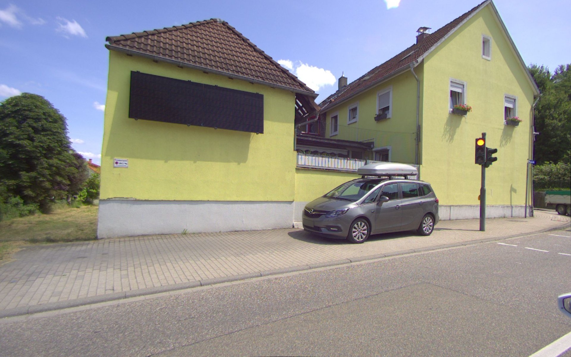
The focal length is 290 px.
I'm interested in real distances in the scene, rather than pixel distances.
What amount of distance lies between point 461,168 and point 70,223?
27214 millimetres

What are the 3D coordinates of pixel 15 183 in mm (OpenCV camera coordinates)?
(-27178, 228, 29273)

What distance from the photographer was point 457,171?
12769 mm

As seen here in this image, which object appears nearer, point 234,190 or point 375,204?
point 375,204

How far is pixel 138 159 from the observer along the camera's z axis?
728cm

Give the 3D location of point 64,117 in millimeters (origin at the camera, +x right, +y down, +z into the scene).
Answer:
(-25388, -6855, 33273)

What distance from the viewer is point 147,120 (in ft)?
24.2

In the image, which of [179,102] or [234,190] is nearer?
[179,102]

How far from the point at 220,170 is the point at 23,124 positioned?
31.9 meters

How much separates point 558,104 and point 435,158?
1348 inches

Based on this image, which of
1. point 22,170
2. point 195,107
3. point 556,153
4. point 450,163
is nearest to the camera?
point 195,107

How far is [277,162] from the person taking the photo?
352 inches

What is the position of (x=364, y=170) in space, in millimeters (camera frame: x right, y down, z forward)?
(2166, -277, 8219)

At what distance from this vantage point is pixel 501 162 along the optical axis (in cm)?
1427

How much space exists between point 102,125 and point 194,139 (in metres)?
2.11

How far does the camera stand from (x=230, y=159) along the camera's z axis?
27.2 feet

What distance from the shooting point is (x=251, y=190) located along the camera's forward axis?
28.1 feet

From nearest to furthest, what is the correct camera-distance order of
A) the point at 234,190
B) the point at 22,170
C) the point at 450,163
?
the point at 234,190 → the point at 450,163 → the point at 22,170

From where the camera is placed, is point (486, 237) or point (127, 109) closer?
point (127, 109)

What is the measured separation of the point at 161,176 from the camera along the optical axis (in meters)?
7.51

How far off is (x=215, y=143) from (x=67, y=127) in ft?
111

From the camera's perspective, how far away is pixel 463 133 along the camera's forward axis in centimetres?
1292

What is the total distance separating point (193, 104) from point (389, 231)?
6588 millimetres
